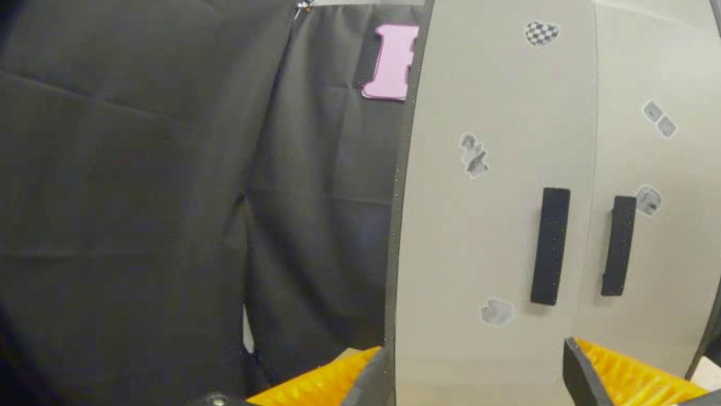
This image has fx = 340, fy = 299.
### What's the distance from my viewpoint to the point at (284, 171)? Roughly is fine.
112 centimeters

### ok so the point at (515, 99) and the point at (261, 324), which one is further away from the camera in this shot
The point at (261, 324)

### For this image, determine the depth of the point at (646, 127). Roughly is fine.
33 centimeters

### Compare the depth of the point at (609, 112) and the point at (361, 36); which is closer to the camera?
The point at (609, 112)

